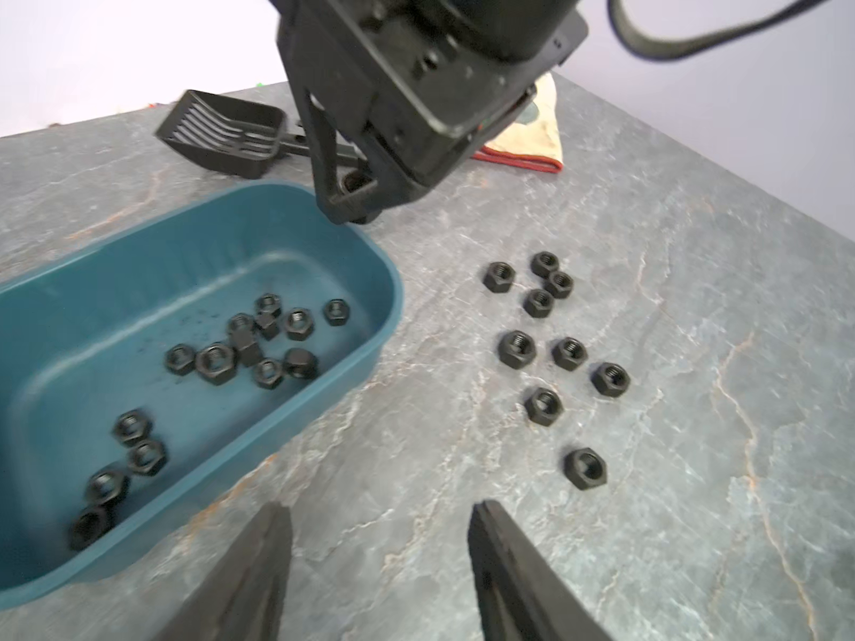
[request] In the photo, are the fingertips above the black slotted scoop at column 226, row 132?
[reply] no
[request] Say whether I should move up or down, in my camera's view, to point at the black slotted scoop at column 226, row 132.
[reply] up
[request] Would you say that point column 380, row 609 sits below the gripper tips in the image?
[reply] yes
